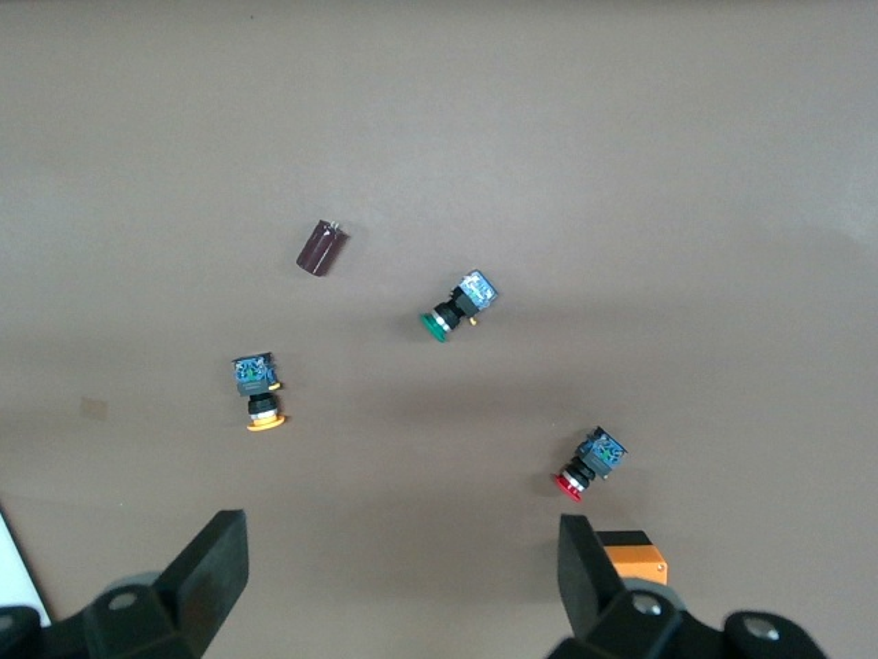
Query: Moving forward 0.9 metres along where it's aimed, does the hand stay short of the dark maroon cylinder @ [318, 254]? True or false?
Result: false
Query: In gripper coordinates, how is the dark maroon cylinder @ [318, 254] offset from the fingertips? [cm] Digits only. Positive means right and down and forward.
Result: (-10.9, -9.3, 38.3)
